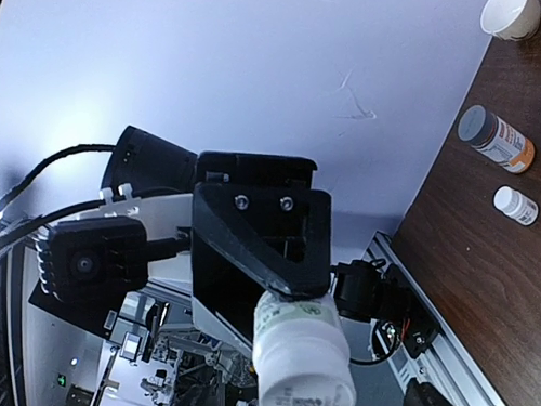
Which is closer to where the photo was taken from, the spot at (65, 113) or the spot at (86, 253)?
The spot at (86, 253) is closer to the camera.
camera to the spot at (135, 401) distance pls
The spot at (135, 401) sits about 127.8 inches away.
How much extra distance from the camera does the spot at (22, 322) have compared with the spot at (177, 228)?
The spot at (22, 322) is farther by 129.6 inches.
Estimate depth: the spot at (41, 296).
Its depth is about 29.8 inches.
